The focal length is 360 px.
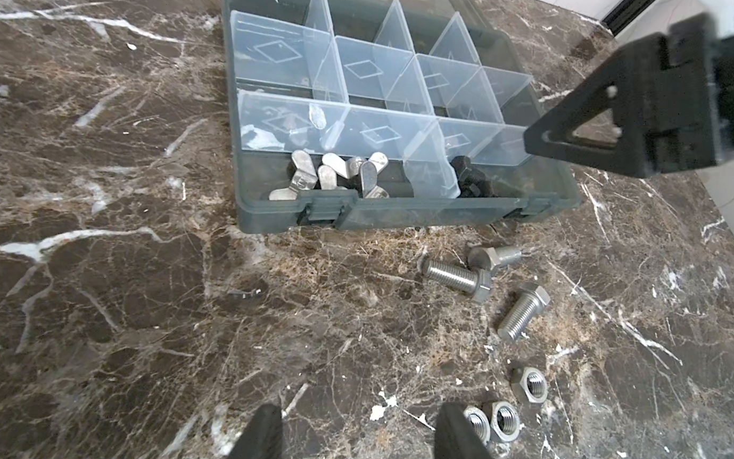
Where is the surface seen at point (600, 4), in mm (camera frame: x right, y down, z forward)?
(439, -396, 677)

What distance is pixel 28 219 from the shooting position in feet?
0.634

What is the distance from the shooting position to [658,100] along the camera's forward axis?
0.586 feet

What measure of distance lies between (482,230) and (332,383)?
188mm

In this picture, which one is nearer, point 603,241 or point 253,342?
point 253,342

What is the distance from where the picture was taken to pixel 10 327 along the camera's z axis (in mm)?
174

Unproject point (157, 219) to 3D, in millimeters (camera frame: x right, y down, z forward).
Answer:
(-131, -6, 221)

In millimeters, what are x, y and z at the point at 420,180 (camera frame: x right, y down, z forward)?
(43, -38, 296)

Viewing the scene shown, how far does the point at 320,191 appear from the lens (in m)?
0.217

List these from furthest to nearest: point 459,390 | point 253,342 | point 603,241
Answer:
point 603,241
point 459,390
point 253,342

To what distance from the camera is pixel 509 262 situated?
0.315m

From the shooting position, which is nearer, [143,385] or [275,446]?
[275,446]

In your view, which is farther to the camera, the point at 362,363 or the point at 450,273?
the point at 450,273

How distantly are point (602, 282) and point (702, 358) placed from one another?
139 mm

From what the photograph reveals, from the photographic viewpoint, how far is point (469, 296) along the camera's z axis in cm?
29.5

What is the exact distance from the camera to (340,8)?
0.318 m

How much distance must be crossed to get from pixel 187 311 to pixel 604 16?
34.35 inches

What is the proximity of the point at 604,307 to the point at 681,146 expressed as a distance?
22.8cm

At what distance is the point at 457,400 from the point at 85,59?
342mm

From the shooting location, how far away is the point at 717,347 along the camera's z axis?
408 mm

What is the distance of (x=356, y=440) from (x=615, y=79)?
0.241 metres

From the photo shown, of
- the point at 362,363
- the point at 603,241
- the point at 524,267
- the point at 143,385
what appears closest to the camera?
the point at 143,385

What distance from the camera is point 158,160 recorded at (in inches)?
9.25
